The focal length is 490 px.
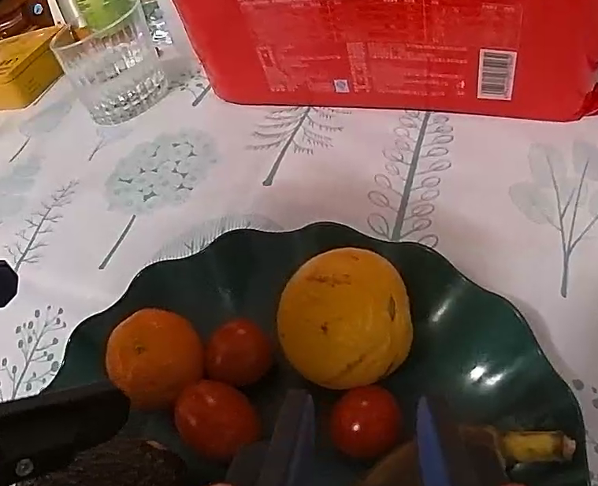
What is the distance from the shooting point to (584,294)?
0.20m

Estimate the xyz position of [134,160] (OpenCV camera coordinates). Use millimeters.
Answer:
(-125, -63, 345)

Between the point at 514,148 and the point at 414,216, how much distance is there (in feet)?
0.28

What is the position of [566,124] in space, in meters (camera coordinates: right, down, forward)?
(0.178, -0.084, 0.282)

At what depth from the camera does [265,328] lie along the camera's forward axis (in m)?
0.22

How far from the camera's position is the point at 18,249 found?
12.41 inches

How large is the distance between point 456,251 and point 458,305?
0.171 ft

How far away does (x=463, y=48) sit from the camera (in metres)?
0.26

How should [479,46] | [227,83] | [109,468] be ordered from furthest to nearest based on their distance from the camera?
[227,83] > [479,46] > [109,468]

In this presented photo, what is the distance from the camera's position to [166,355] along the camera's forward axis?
0.19 meters

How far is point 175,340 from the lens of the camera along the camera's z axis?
196mm

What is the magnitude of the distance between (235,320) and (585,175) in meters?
0.22

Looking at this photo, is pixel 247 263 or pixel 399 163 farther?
pixel 399 163

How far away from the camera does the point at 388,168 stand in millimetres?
284

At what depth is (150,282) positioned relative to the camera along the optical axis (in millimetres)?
233

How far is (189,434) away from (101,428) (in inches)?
2.54

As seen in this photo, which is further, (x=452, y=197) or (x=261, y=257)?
(x=452, y=197)

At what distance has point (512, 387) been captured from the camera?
167mm

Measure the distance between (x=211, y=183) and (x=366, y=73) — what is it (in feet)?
0.40

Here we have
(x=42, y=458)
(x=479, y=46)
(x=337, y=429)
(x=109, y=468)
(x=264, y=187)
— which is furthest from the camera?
(x=264, y=187)

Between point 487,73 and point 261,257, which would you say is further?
point 487,73

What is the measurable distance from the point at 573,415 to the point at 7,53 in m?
0.66

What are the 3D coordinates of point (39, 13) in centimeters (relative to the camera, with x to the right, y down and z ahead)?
(-89.8, -77.6, 132.3)
